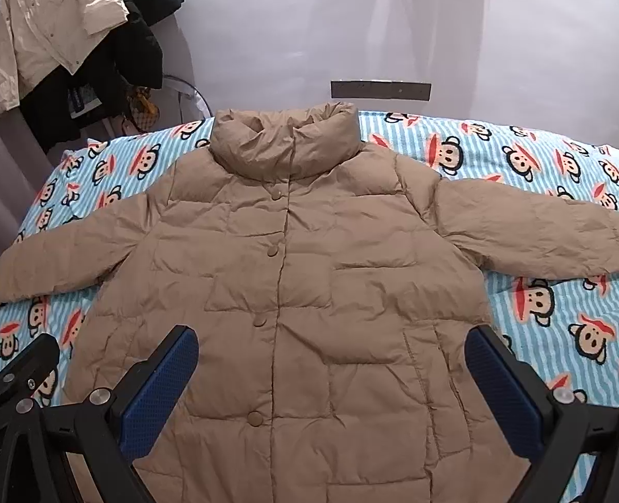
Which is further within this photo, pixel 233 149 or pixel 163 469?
pixel 233 149

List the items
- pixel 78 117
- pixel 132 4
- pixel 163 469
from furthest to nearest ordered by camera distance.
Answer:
pixel 78 117 → pixel 132 4 → pixel 163 469

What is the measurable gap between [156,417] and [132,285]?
34.0 centimetres

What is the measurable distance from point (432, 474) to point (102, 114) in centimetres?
125.0

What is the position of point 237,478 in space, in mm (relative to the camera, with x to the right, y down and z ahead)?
(-72, 212, 235)

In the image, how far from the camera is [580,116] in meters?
0.954

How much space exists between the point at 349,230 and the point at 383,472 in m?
0.296

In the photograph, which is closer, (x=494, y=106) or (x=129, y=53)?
(x=129, y=53)

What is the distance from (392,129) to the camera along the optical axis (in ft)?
1.736

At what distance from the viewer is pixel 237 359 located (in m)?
0.310

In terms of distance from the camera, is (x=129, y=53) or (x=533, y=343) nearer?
(x=533, y=343)

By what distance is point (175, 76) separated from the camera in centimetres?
108.2

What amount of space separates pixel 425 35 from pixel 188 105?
3.258ft

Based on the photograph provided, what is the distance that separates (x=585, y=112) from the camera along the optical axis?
36.54 inches

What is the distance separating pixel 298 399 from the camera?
0.284 meters

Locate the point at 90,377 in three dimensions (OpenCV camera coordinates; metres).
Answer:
(-0.265, 0.153, 0.289)

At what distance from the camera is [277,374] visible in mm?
299

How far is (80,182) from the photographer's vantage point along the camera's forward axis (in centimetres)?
52.5

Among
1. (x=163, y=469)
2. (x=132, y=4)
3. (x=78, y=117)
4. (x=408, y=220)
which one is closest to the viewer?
(x=163, y=469)

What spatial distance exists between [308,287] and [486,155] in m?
0.398

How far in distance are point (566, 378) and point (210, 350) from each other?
1.370 ft

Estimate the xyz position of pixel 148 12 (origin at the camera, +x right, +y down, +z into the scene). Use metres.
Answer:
(-0.554, -0.770, 0.717)

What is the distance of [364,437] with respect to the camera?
0.843 feet
